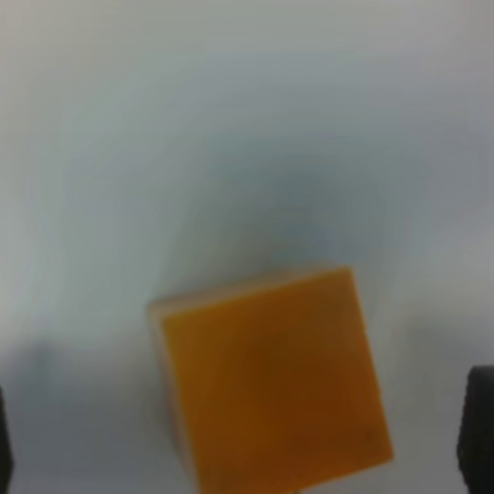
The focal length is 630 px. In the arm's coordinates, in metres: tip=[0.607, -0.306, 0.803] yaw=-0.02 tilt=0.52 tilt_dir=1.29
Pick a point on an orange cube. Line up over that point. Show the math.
Orange cube: pixel (272, 381)
Where the gripper would land: (218, 402)
Gap right in the picture ≈ 0.011 m
Gap up in the picture ≈ 0.004 m
Picture right, in the arm's axes = (cos(yaw), sin(yaw)) = (cos(-0.02), sin(-0.02)) = (1.000, -0.020)
Picture up, in the arm's axes = (-sin(yaw), cos(yaw)) = (0.020, 1.000)
Move = gap right × picture right + gap up × picture up = 0.011 × (1.000, -0.020) + 0.004 × (0.020, 1.000) = (0.011, 0.004) m
New position = tip + move = (0.607, -0.306) + (0.011, 0.004) = (0.618, -0.302) m
Length of the move = √(0.011² + 0.004²) = 0.012 m
Lined up to begin with (within 0.02 m)? 0.012 < 0.02, so yes
